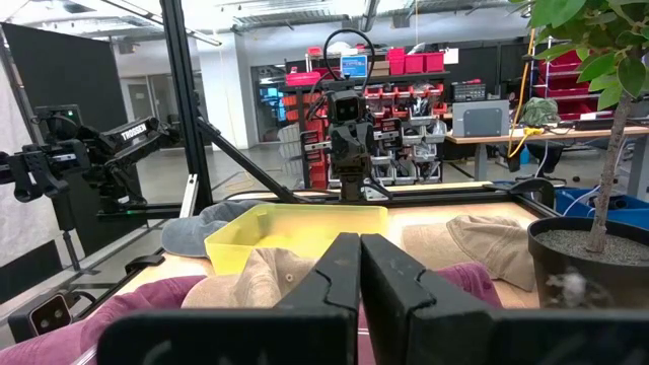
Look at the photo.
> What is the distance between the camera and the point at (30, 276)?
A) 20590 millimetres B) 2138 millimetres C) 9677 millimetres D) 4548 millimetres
B)
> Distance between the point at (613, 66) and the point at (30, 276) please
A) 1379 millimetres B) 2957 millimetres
B)
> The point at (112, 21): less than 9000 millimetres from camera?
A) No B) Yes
B)
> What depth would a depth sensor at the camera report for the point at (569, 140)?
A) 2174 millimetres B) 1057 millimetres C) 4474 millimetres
A)
